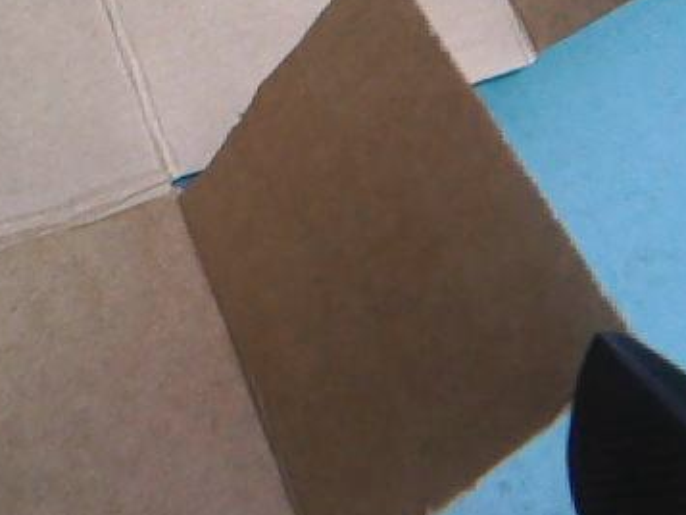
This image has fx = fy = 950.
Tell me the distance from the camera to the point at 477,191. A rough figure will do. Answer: 16 cm
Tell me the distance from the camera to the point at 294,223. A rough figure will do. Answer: 20 cm
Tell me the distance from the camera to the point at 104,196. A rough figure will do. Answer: 23 cm
